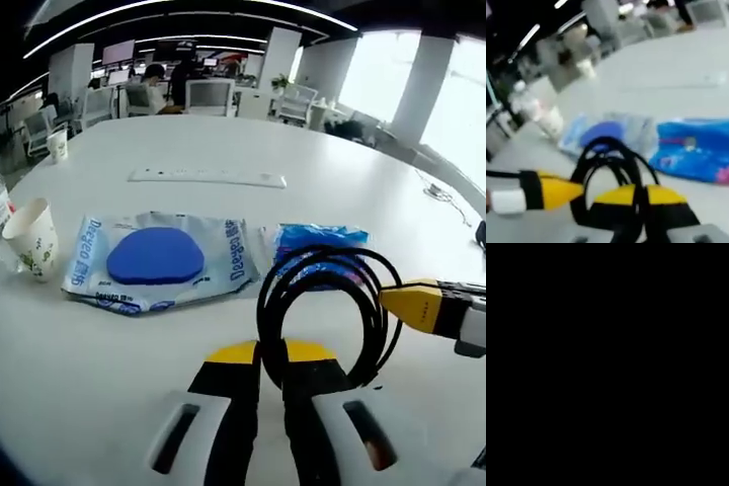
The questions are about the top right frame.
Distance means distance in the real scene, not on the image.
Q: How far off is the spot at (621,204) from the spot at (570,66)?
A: 513.8 cm
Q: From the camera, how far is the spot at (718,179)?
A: 15.3 cm
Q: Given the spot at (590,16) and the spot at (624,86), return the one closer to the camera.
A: The spot at (624,86)
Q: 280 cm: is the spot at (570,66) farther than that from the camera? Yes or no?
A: Yes
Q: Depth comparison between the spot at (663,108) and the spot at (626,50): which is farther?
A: The spot at (626,50)
